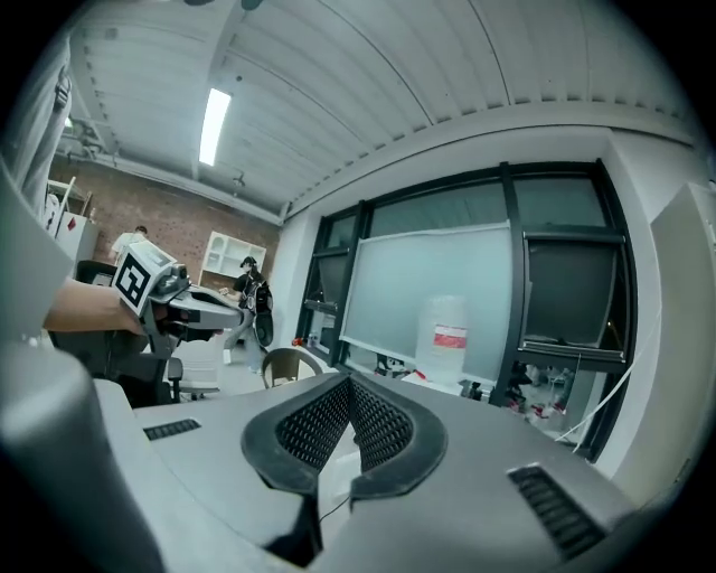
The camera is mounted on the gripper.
Along the viewing direction, how far away is the point at [294, 182]? A rough figure will do. Use a full sentence. -> The estimated depth of the point at [294, 182] from the camera is 7 feet.
Say which is nearer to the lens: the point at [511, 300] or the point at [363, 204]. Use a full sentence. -> Of the point at [363, 204] and the point at [511, 300], the one nearer the lens is the point at [511, 300].
Check whether the distance from the camera to the point at [371, 163] exceeds 2 feet. Reply YES or NO. -> YES
At what distance from the camera does the point at [470, 304] appear? A rough figure will do. Use a full sentence. -> Measured from the camera, the point at [470, 304] is 4 feet away.
